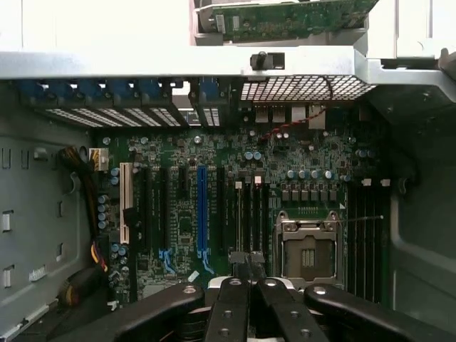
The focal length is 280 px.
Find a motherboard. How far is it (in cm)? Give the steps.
Location: (211, 194)
Opposite edges: (98, 217), (347, 197)
Size in pixels = √((347 - 98)² + (217 - 197)²) = 250 px
Real size ≈ 27.3 cm
Depth = focal length · real size / size in pixels = 280 · 27.3 / 250 = 30.6 cm
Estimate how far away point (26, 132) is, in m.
0.208
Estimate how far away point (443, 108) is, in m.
0.198
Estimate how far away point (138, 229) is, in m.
0.309
